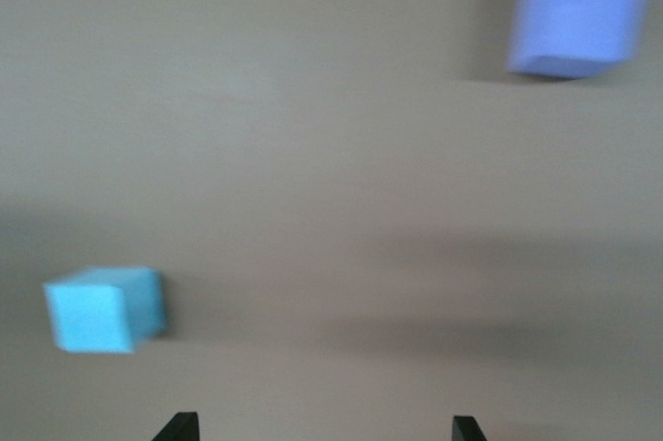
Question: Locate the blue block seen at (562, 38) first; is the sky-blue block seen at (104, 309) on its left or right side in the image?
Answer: left

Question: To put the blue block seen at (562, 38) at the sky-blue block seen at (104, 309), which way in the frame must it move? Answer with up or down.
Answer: down

